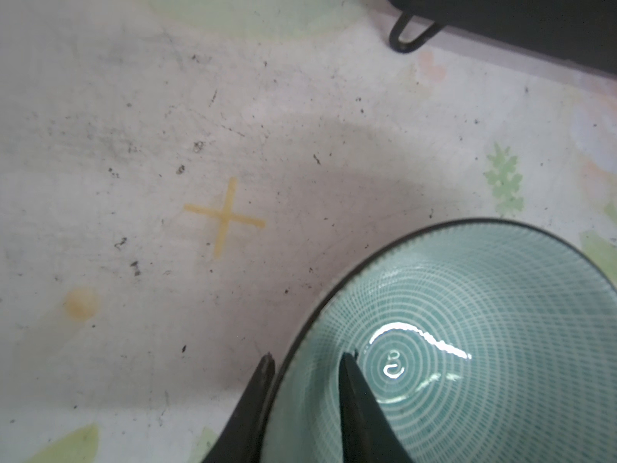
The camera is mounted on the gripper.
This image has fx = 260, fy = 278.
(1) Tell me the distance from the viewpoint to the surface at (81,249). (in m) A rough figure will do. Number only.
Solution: 0.10
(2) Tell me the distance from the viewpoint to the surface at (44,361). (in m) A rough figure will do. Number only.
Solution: 0.10
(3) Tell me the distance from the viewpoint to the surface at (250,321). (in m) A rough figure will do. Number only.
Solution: 0.11
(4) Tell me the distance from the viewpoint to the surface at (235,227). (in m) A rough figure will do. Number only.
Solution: 0.11
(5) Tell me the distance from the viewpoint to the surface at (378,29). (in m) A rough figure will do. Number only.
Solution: 0.12
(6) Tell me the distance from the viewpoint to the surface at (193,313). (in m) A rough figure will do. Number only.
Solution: 0.11
